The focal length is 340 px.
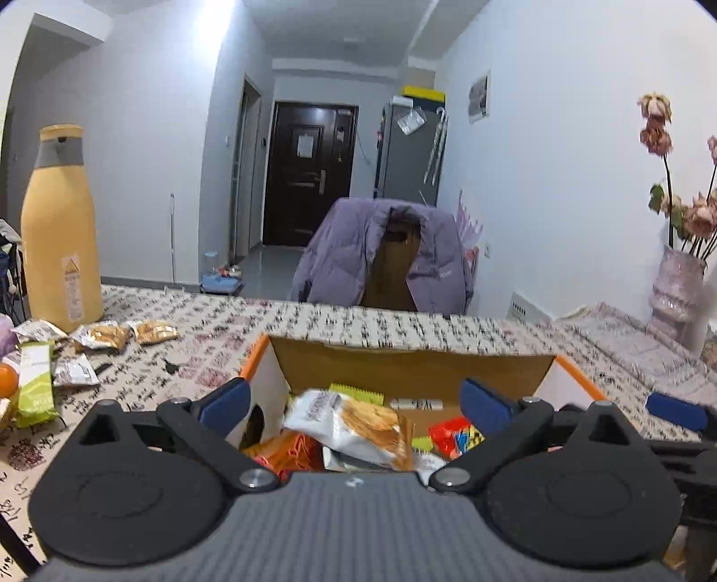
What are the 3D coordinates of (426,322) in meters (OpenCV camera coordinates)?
(0.125, 0.042, 0.584)

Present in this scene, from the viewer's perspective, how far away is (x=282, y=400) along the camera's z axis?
31.0 cm

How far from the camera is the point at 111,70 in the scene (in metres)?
1.824

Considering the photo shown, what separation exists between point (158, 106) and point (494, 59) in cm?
252.0

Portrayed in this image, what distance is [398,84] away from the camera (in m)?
3.538

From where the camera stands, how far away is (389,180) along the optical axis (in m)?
2.846

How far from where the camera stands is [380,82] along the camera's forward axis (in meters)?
3.936

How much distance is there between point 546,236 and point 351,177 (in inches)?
142.65

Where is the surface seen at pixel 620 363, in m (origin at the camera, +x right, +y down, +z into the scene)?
(0.481, 0.118, 0.460)

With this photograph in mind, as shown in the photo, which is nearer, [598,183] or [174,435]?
[174,435]

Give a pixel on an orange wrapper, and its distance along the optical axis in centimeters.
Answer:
(287, 448), 18.5 centimeters

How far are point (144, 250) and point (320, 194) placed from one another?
8.771 ft

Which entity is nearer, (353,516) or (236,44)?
(353,516)

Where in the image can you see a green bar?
(34,381)

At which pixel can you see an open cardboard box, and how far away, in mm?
[412,358], 327 mm

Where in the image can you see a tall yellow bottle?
[61, 233]

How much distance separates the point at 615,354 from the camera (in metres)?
0.482

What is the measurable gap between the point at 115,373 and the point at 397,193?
2847 mm

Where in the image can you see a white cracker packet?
(359, 425)

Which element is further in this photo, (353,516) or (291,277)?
(291,277)

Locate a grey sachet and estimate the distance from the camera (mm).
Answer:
(74, 372), 272 mm

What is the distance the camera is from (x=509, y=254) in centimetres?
157.5

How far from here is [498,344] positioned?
0.520m
